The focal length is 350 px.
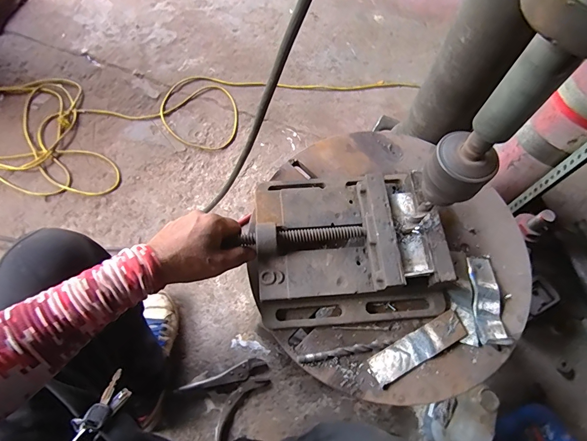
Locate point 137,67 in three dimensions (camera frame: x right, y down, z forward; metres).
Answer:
(-0.509, -0.500, 1.156)

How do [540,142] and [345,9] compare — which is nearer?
[540,142]

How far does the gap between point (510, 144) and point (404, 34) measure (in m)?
0.714

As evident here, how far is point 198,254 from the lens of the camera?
1.281 feet

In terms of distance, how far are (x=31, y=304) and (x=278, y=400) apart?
23.21 inches

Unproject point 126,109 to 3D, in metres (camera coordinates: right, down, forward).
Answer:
(-0.519, -0.343, 1.098)

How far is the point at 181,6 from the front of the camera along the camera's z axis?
1.292 m

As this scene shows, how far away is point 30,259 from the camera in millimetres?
421

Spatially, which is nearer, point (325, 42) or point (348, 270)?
point (348, 270)

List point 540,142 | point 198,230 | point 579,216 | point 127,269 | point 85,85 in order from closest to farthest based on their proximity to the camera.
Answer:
point 127,269, point 198,230, point 540,142, point 579,216, point 85,85

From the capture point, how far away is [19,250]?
0.421 metres

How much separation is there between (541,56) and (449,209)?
1.111 ft

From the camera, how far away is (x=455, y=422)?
63.2cm

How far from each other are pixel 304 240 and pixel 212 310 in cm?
50.1

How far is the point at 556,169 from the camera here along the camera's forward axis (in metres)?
0.727

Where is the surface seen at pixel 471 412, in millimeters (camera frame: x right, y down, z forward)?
(311, 335, 617)

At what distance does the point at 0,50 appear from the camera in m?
1.187

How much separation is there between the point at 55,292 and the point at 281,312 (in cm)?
24.6

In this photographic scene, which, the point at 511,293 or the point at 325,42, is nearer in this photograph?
the point at 511,293

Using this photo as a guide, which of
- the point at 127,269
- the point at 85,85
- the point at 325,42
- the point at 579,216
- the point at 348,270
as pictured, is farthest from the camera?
the point at 325,42

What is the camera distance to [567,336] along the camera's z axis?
33.50 inches

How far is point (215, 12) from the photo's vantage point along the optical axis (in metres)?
1.284

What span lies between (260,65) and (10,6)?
919 mm
